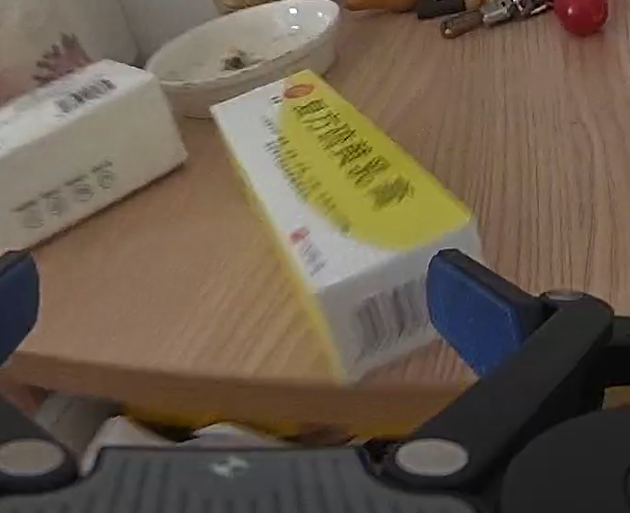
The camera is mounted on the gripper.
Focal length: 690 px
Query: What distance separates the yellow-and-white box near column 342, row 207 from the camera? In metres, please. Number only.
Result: 0.22
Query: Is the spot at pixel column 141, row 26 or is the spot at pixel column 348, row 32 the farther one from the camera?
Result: spot at pixel column 141, row 26
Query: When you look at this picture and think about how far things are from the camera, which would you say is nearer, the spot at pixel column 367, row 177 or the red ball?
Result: spot at pixel column 367, row 177
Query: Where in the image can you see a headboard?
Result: not in this picture
